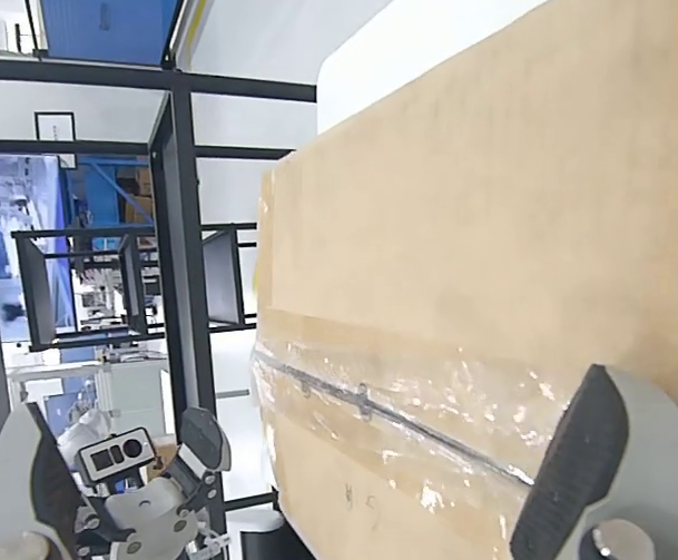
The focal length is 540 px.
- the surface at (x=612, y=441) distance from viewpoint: 3.2 inches.
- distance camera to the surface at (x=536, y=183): 5.6 inches.
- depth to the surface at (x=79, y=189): 119.2 inches.
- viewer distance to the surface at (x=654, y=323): 4.3 inches.
